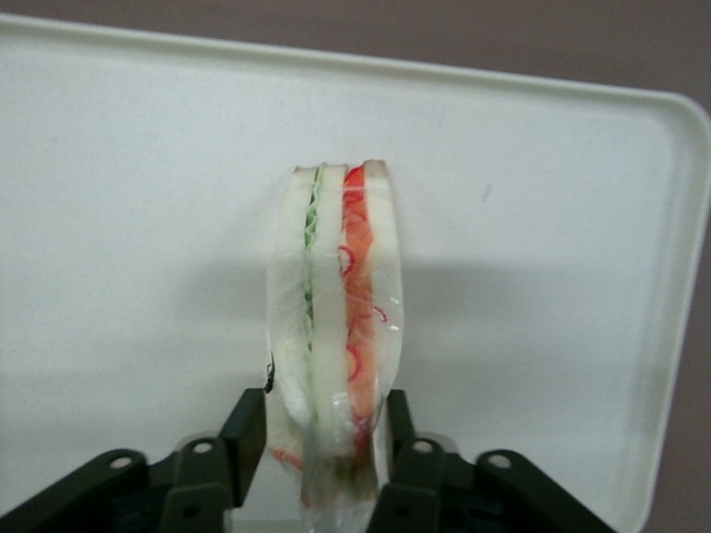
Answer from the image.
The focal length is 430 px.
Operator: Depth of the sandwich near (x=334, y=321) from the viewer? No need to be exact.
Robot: 0.16 m
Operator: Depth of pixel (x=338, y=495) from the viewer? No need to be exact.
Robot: 0.15 m
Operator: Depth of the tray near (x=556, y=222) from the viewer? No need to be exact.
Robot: 0.23 m
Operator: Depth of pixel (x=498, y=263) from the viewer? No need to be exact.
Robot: 0.23 m
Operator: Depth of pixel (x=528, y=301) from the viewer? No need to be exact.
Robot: 0.23 m
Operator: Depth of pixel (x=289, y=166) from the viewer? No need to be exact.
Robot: 0.21 m
